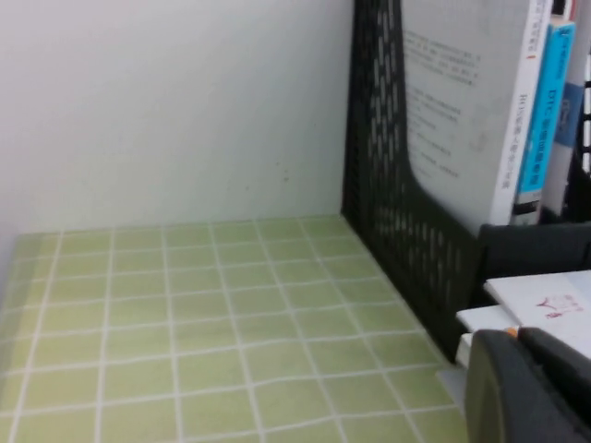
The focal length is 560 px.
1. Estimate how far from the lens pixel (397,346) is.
0.440 m
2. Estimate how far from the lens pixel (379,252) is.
0.551 m
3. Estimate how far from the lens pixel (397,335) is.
0.454 m
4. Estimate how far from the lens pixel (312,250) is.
0.576 m
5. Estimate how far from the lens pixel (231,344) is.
0.433 m
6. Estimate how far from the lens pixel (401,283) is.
0.507 m
